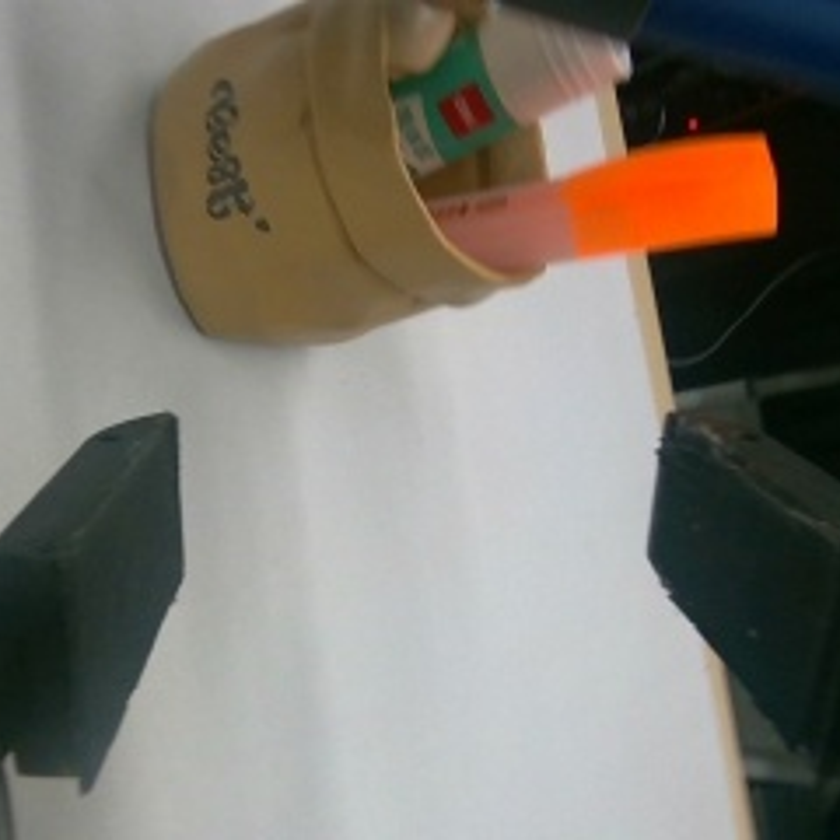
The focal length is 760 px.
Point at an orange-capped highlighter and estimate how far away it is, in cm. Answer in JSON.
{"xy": [677, 197], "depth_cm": 15.1}
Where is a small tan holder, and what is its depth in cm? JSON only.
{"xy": [309, 253], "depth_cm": 16.3}
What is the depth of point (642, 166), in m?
0.155
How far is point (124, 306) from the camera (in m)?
0.183
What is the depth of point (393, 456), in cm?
24.5
